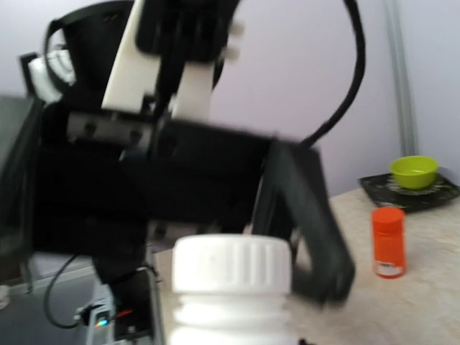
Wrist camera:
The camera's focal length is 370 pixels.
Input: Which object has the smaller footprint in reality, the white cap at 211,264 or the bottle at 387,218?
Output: white cap
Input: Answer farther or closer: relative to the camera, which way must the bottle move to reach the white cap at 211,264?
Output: closer
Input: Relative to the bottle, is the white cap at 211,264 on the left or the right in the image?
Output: left
